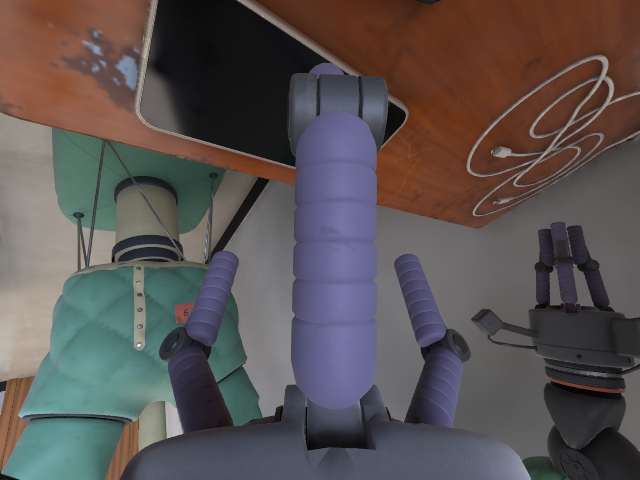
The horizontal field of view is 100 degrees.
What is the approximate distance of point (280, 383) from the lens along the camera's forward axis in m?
1.017

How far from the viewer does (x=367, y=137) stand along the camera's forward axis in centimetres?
4.2

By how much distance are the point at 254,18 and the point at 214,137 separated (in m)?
0.064

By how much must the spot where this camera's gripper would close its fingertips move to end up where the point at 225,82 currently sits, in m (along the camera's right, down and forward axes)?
(-0.046, -0.067, 0.002)

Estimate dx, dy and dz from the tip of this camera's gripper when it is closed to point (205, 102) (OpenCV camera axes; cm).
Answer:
(-5.8, -6.0, 0.7)

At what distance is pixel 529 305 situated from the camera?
46.2 centimetres

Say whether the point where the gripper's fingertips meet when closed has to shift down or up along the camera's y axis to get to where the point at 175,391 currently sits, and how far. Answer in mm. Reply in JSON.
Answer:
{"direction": "down", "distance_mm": 64}

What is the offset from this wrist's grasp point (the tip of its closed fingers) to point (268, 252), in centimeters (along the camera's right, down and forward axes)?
(-22.1, 6.4, 101.8)

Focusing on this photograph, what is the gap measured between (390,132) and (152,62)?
0.491 feet

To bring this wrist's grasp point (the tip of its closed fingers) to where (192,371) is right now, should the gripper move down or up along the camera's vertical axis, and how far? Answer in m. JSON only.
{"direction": "down", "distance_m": 0.058}

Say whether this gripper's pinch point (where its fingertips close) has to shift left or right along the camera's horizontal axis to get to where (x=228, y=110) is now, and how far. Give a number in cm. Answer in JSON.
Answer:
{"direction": "left", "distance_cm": 4.9}

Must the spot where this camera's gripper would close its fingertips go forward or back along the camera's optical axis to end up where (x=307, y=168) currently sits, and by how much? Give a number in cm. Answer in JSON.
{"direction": "back", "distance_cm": 8.9}

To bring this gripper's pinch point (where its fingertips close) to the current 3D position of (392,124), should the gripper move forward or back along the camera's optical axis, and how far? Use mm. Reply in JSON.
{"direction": "forward", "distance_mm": 62}

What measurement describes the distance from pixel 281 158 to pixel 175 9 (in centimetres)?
9.3

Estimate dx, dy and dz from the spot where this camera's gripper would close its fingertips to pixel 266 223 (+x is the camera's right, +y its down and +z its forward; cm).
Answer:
(-23.5, -6.2, 104.8)

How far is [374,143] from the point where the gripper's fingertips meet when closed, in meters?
0.087

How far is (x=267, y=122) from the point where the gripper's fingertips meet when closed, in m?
0.072

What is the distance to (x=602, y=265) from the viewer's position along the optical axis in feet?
1.311

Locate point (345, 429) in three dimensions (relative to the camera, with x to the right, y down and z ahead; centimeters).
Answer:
(0.4, 2.7, 3.9)

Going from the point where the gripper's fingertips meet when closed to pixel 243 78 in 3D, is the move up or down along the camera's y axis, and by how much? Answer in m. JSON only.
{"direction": "up", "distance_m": 0.070}
